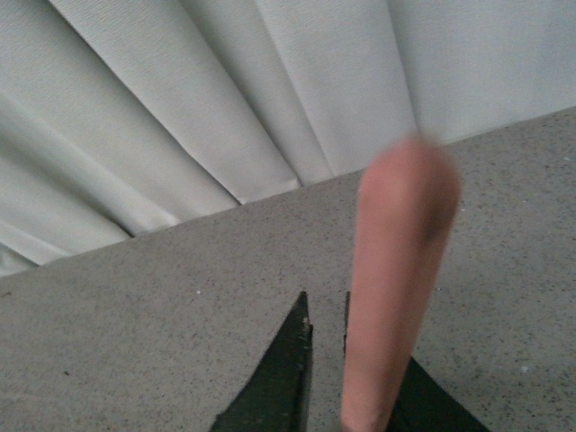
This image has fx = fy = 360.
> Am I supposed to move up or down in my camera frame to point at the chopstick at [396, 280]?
up
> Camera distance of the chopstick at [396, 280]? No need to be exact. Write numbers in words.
four centimetres
